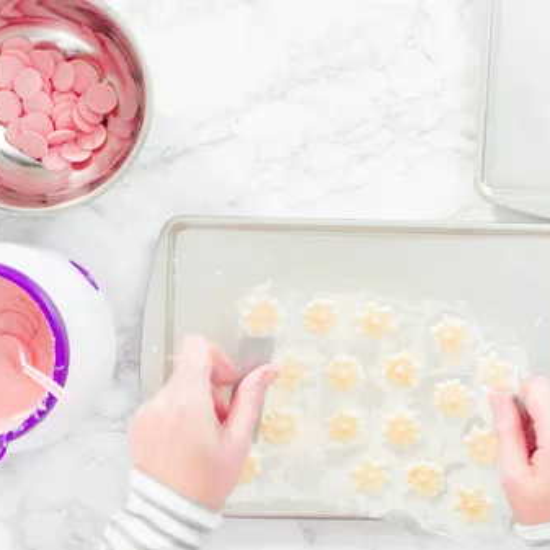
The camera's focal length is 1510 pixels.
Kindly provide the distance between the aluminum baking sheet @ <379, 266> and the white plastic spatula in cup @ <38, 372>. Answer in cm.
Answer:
~29.1 cm
